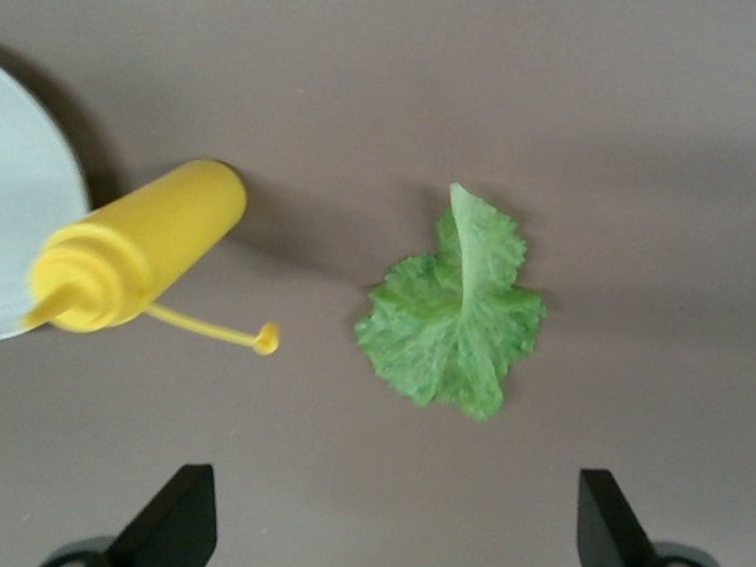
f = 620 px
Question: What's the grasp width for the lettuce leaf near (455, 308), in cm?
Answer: ~10.9 centimetres

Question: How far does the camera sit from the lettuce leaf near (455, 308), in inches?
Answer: ~15.6 inches

